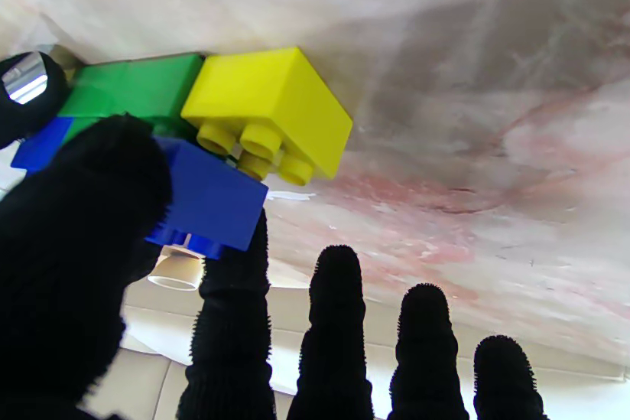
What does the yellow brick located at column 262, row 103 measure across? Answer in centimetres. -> 4.4 centimetres or so.
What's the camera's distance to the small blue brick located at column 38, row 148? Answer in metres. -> Maybe 0.135 metres.
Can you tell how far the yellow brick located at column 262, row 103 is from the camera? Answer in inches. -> Looks like 3.9 inches.
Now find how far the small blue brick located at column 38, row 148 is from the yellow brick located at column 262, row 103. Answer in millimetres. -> Approximately 86 millimetres.
